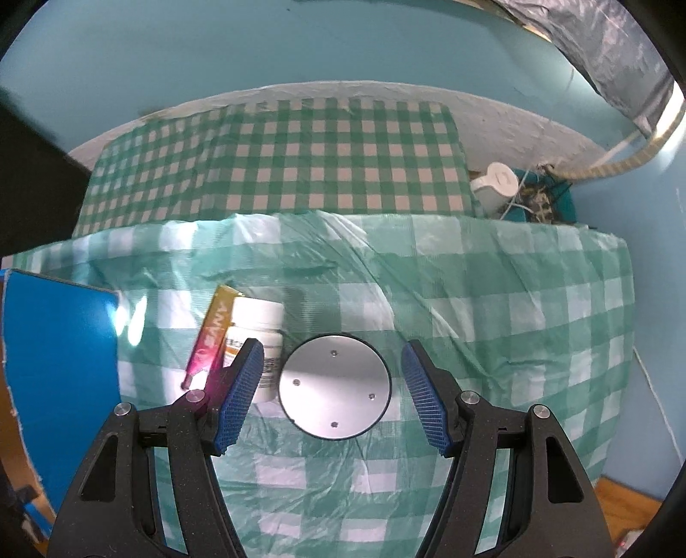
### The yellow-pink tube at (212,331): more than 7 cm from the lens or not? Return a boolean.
True

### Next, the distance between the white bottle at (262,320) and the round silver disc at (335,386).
About 5.1 cm.

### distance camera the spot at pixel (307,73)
The depth is 49.5 cm.

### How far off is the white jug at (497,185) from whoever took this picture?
Roughly 64.2 cm from the viewpoint.

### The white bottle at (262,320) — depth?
Roughly 13.4 cm from the viewpoint.

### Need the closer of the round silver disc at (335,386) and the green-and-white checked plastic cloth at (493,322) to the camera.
The round silver disc, I think.

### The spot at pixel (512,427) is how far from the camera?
It's roughly 6.0 cm from the lens.

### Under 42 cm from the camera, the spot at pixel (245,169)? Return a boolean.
False

